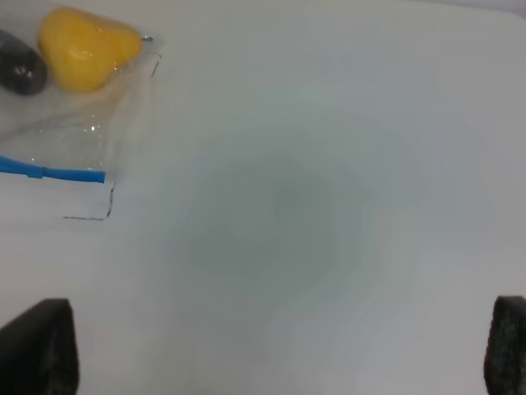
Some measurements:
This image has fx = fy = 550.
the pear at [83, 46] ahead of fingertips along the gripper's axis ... 408 mm
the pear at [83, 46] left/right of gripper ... left
